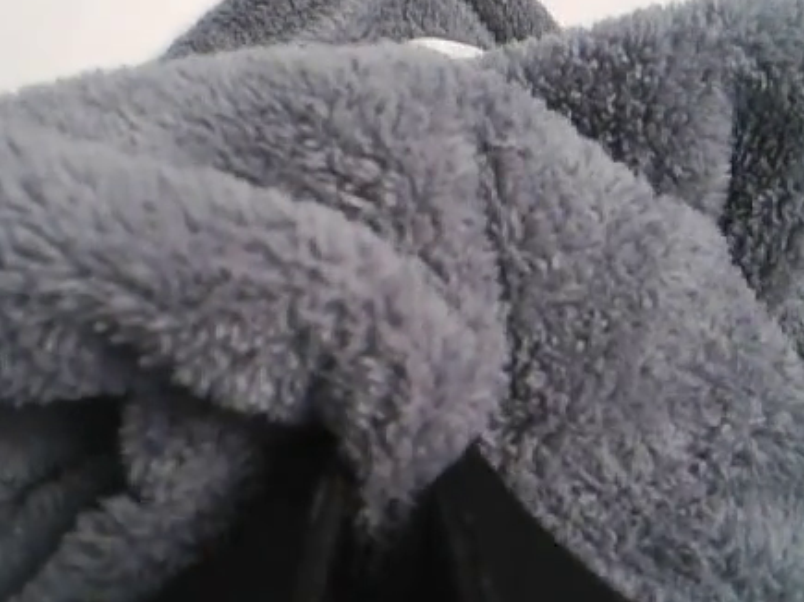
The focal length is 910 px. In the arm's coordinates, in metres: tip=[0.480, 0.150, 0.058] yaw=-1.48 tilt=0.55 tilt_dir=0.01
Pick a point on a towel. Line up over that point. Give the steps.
Towel: at (592, 252)
Going straight down, the gripper lands at: (387, 544)
Gap right in the picture ≈ 0.027 m
Gap up in the picture ≈ 0.039 m
Picture right, in the arm's axes = (cos(yaw), sin(yaw)) = (cos(-1.48), sin(-1.48)) = (0.091, -0.996)
Picture up, in the arm's axes = (-sin(yaw), cos(yaw)) = (0.996, 0.091)
Move = gap right × picture right + gap up × picture up = 0.027 × (0.091, -0.996) + 0.039 × (0.996, 0.091) = (0.041, -0.023) m
Target = tip + move = (0.480, 0.150) + (0.041, -0.023) = (0.521, 0.127) m
Distance to move = √(0.041² + (-0.023)²) = 0.047 m
Already lined up (within 0.02 m)? 0.047 ≥ 0.02, so no
